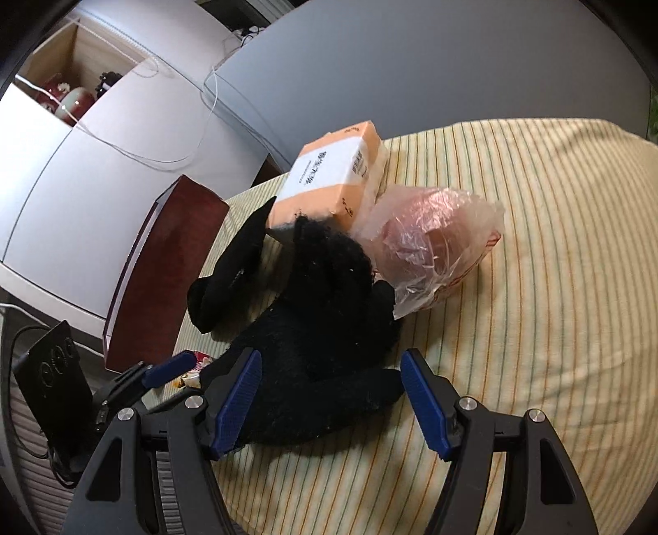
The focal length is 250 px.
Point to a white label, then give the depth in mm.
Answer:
(335, 181), 166 mm

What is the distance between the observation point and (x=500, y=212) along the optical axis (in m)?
0.109

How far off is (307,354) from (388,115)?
22.66 inches

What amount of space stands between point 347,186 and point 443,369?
131 millimetres

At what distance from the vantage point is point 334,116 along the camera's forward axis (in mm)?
534

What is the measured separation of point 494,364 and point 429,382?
0.191 ft

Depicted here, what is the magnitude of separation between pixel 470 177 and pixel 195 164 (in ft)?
1.969

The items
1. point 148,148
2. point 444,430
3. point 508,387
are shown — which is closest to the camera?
point 444,430

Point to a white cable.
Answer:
(165,161)

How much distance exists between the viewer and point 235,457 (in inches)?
7.12

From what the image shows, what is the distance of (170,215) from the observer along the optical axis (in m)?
0.302

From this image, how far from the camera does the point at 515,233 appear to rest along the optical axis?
0.129 meters

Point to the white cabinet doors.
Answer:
[103, 165]

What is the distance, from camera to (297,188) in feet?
0.632

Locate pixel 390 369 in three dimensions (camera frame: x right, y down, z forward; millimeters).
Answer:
(33, 46, 130)

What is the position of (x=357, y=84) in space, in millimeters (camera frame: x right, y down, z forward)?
(60, -441, 429)

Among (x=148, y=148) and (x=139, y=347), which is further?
(x=148, y=148)

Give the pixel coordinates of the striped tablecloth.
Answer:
(555, 288)

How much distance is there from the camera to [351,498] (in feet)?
0.393

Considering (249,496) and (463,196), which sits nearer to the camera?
(463,196)

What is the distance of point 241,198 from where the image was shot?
36.7 centimetres
